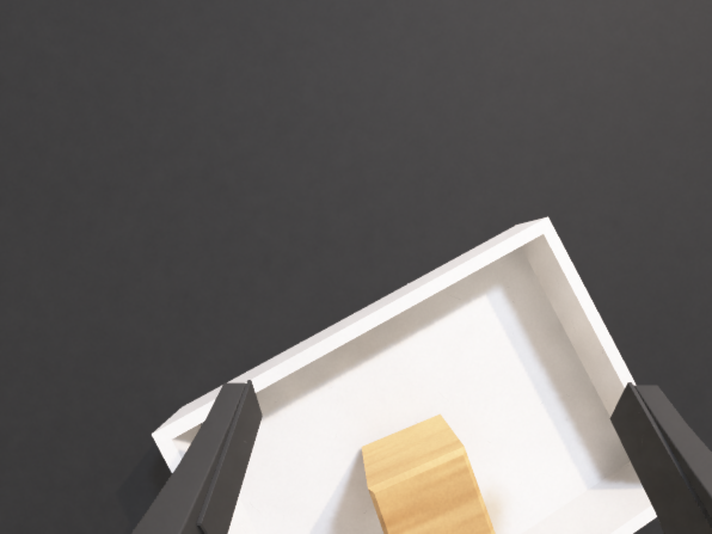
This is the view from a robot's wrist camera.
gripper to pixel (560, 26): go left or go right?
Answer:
right
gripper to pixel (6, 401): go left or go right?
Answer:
left
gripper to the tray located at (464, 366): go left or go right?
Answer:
right
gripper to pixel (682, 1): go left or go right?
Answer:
right
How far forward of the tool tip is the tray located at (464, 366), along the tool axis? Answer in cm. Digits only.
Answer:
3.3
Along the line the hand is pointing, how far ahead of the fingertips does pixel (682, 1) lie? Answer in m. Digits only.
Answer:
0.135
